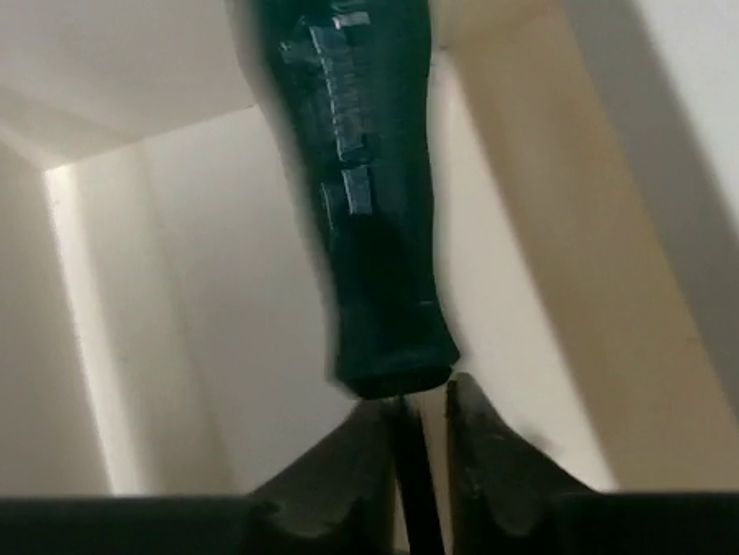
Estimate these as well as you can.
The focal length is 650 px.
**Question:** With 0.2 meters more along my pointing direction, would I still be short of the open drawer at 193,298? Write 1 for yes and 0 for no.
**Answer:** 0

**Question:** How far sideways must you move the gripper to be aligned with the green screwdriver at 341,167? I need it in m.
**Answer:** Roughly 0.013 meters to the left.

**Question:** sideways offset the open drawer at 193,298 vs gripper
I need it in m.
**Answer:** My estimate is 0.084 meters to the left.

